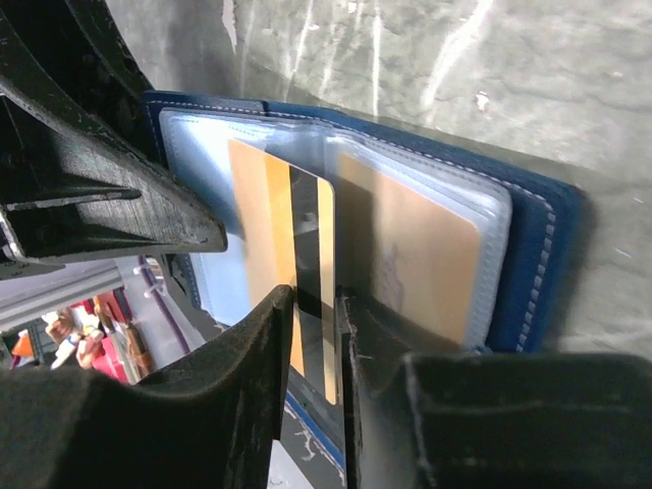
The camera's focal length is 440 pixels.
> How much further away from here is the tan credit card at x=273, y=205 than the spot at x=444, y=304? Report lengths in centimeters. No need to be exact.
3 cm
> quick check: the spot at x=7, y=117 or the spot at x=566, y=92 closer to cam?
the spot at x=566, y=92
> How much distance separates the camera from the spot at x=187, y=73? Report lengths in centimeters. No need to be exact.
21 cm
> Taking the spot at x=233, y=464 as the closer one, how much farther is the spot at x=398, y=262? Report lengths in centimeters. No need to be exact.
5 cm
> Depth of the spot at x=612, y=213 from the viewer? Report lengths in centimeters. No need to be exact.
8 cm
